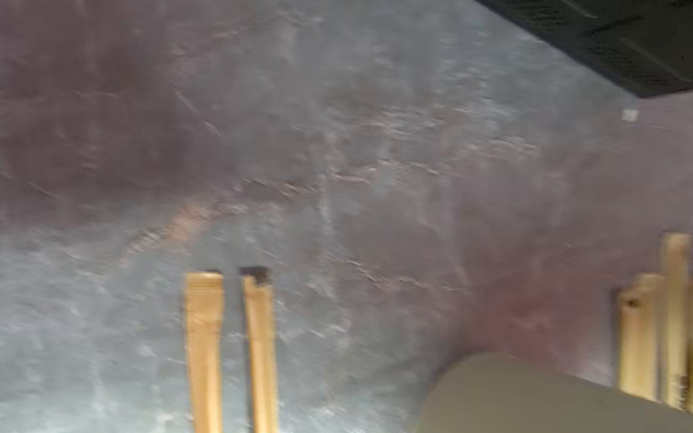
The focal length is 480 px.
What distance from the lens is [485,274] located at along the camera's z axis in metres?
0.268

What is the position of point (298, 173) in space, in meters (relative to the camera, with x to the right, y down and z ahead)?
(-0.021, -0.016, 0.203)

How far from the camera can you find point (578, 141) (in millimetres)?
306

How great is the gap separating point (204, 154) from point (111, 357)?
0.079 metres

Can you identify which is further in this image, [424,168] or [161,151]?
[424,168]

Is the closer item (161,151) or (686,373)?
(161,151)

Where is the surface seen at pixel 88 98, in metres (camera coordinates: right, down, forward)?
(-0.088, -0.038, 0.154)

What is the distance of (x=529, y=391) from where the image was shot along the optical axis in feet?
0.749

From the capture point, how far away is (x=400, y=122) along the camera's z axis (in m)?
0.234

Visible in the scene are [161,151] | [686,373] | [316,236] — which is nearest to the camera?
[161,151]

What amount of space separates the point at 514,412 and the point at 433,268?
0.221 feet

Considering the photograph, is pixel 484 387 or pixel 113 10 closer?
pixel 113 10

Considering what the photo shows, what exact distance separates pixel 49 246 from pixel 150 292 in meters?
0.039

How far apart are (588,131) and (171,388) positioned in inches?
10.25

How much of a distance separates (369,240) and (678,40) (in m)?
0.168

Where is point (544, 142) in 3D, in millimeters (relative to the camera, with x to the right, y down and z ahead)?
(98, -34, 290)

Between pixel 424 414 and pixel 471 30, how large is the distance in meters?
0.172

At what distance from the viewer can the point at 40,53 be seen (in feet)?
0.475

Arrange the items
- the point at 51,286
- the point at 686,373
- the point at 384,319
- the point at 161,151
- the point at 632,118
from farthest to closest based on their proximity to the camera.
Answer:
the point at 686,373 → the point at 632,118 → the point at 384,319 → the point at 161,151 → the point at 51,286

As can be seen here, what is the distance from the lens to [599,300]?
32.4 cm

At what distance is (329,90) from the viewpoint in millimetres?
211

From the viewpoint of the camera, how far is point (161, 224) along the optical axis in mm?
169

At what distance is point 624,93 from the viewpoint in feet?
1.075
